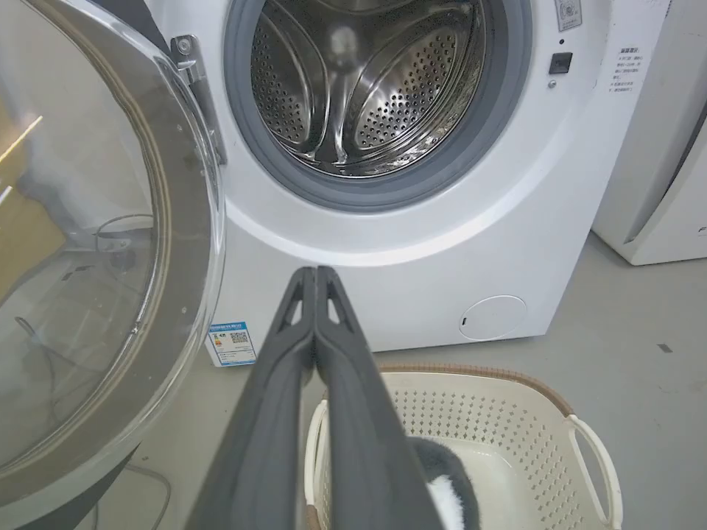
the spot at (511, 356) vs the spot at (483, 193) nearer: spot at (483, 193)
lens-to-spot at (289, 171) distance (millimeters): 455
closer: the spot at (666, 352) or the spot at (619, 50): spot at (619, 50)
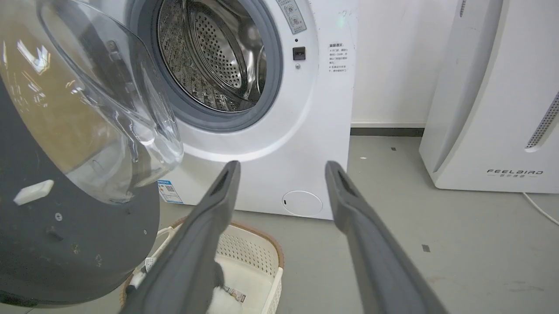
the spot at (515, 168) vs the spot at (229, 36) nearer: spot at (515, 168)
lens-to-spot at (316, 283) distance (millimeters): 519
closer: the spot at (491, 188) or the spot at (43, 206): spot at (43, 206)
